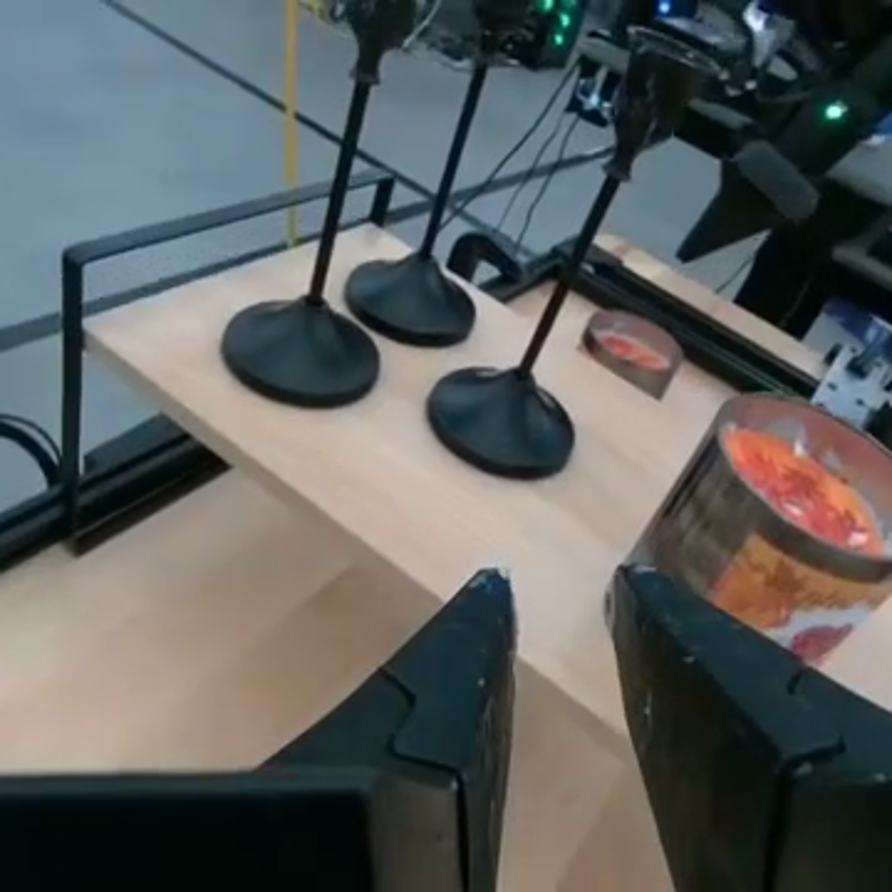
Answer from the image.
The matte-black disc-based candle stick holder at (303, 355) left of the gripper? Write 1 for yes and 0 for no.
1
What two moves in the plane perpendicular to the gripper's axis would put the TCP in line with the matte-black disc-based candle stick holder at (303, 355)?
left by 8.5 centimeters, down by 2.0 centimeters
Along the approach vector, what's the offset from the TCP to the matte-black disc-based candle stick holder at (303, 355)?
23.1 centimeters
